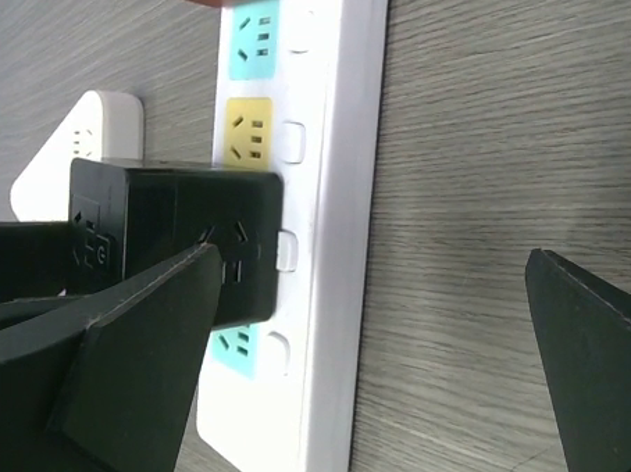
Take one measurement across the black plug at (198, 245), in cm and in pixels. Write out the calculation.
Real size ≈ 7.4 cm
Endpoints: (72, 237), (276, 250)
Apparent size = √((276 - 72)² + (250 - 237)²) = 204 px
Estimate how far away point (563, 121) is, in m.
0.165
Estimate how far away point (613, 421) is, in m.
0.094
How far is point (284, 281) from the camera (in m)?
0.211
